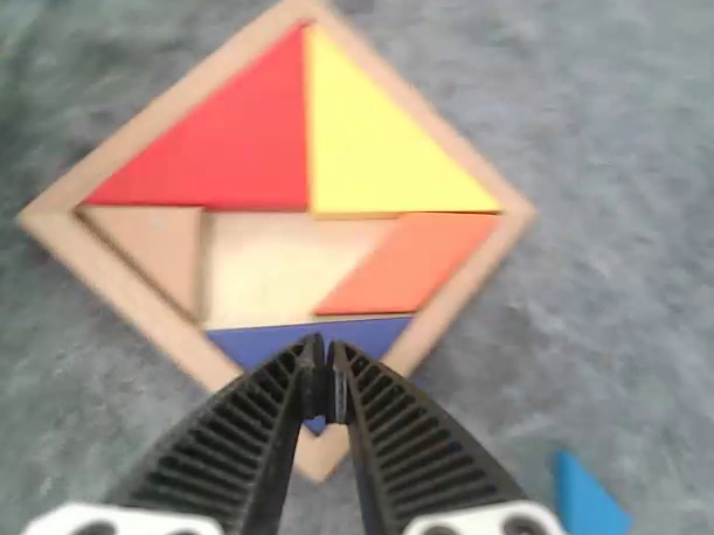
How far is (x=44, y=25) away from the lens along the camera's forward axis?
0.176 metres

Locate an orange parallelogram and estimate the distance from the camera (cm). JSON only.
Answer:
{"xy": [408, 261], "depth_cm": 18.1}

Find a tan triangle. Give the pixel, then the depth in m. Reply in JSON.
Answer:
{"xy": [158, 244], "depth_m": 0.163}

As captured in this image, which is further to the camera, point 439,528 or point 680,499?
point 680,499

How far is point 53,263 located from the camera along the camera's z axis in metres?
0.164

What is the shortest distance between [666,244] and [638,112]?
6.0 centimetres

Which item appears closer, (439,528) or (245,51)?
(439,528)

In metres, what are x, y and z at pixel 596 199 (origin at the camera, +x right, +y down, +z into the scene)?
(0.099, -0.028, 0.217)

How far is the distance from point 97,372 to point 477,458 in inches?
4.83

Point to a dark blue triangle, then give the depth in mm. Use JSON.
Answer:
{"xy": [263, 342], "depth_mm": 167}

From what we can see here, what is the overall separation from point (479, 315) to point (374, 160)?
0.225 feet

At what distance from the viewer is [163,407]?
0.536 ft

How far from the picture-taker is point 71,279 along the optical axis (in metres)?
0.164

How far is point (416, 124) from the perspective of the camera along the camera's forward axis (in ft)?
0.628

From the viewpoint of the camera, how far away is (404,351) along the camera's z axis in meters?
0.176

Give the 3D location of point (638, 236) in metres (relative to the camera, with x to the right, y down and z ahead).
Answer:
(0.117, -0.013, 0.218)

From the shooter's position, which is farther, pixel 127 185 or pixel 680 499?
pixel 680 499

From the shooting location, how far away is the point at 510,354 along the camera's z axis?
194mm

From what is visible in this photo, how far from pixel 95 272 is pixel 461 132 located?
13.9cm

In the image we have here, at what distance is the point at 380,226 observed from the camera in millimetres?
187
